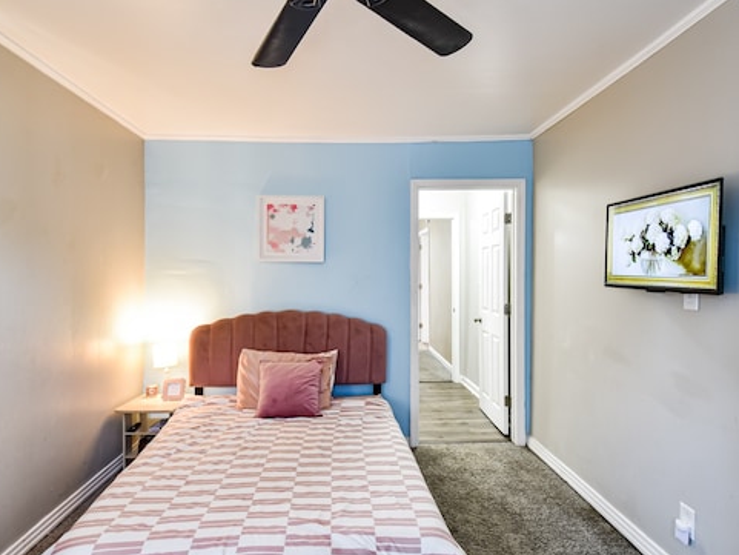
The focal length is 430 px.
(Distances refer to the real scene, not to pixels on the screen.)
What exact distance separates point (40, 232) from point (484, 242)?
361 cm

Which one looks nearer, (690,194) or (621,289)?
(690,194)

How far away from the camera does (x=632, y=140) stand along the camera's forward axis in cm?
235

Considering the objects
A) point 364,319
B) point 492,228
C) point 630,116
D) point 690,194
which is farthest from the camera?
point 492,228

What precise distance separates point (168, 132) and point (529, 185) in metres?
2.87

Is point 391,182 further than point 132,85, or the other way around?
point 391,182

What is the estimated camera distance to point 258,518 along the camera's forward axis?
1.51m

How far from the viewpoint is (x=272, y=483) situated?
1.80 m

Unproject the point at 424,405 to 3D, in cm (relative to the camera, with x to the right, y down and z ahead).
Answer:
(58, 138, 469)

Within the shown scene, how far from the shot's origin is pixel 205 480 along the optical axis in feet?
5.95

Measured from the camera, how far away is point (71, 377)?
7.88 ft

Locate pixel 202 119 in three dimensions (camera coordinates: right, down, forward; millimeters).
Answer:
(-1193, -1121, 2972)

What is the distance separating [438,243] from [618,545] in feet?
18.0

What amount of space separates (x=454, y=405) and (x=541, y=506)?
80.1 inches

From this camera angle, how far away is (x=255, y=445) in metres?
2.21

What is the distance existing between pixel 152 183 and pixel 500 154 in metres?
2.77

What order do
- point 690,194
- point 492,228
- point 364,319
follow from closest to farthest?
point 690,194 < point 364,319 < point 492,228

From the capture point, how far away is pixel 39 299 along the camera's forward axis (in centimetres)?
213

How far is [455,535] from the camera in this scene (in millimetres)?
2334

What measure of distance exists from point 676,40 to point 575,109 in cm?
85

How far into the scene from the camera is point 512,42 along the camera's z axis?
210 cm

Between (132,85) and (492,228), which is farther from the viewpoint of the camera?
(492,228)

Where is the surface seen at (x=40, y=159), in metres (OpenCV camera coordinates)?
(-1.72, -0.62, 2.14)
